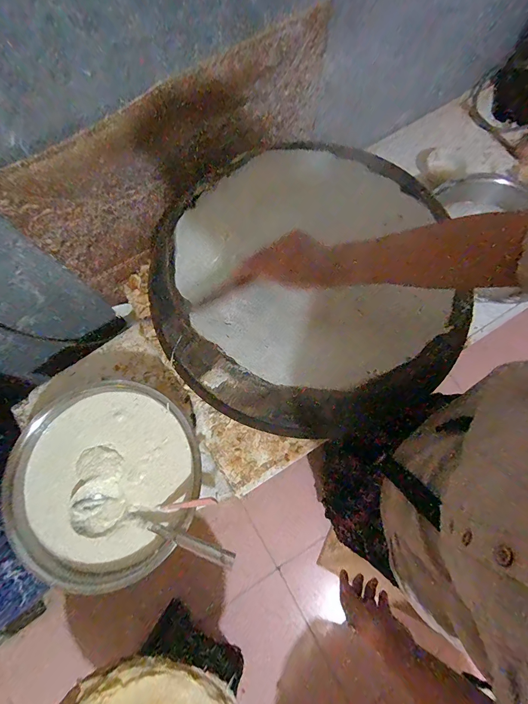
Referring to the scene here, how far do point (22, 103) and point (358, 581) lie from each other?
91.8 cm

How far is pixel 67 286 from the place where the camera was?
812mm

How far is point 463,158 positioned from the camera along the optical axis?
92.3 centimetres

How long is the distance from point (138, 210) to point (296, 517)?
1.180 m

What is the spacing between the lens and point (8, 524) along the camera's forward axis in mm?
638

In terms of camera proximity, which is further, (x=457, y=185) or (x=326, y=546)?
(x=326, y=546)

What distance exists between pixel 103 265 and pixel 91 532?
596 millimetres

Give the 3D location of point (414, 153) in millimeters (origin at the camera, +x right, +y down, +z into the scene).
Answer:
(466, -615, 1015)

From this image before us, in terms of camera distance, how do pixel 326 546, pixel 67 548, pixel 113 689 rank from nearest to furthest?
1. pixel 67 548
2. pixel 113 689
3. pixel 326 546

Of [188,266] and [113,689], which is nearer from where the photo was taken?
[188,266]

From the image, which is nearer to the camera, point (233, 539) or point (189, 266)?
point (189, 266)

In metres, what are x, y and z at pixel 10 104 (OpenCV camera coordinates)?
(-0.345, -0.336, 0.446)

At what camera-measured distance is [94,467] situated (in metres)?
0.688

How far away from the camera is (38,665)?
3.626 feet

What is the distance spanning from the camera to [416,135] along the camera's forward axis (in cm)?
112.3

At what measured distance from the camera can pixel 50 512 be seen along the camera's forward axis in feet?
2.163

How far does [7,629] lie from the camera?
1063 millimetres

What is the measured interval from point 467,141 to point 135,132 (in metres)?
1.070

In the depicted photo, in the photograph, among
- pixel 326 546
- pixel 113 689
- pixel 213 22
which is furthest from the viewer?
pixel 326 546

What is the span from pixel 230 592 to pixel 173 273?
1.214 metres

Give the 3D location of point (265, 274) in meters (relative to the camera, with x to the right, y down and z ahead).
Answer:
(0.002, -0.124, 0.526)

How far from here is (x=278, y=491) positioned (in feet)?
4.306

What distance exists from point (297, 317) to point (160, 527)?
1.595 ft
